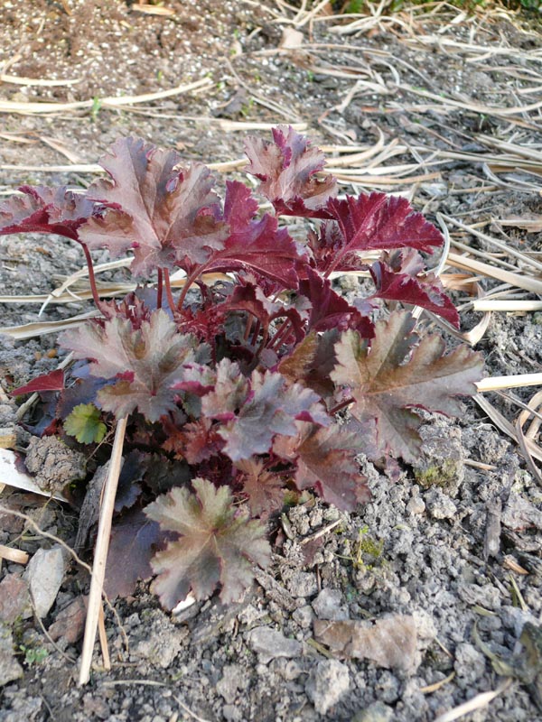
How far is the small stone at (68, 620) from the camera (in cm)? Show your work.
Opposite edges: (86, 597), (55, 642)
True size ≈ 3.3 cm
Size in the image = √((86 - 55)² + (642 - 597)²) = 55 px
Focal length ≈ 750 px
Distance from the camera = focal length × true size / size in the image = 750 × 3.3 / 55 = 45.0 cm
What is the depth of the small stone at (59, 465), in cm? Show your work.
Opposite edges: (23, 463), (86, 463)
True size ≈ 4.4 cm
Size in the image = 86 - 23 = 63 px
Distance from the camera = focal length × true size / size in the image = 750 × 4.4 / 63 = 52.4 cm
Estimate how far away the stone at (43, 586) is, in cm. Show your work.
Opposite edges: (60, 546), (34, 611)
True size ≈ 4.3 cm
Size in the image = √((60 - 34)² + (611 - 546)²) = 70 px
Distance from the camera = focal length × true size / size in the image = 750 × 4.3 / 70 = 46.1 cm
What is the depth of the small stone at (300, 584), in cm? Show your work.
Opposite edges: (285, 584), (318, 584)
True size ≈ 2.0 cm
Size in the image = 318 - 285 = 33 px
Distance from the camera = focal length × true size / size in the image = 750 × 2.0 / 33 = 45.5 cm
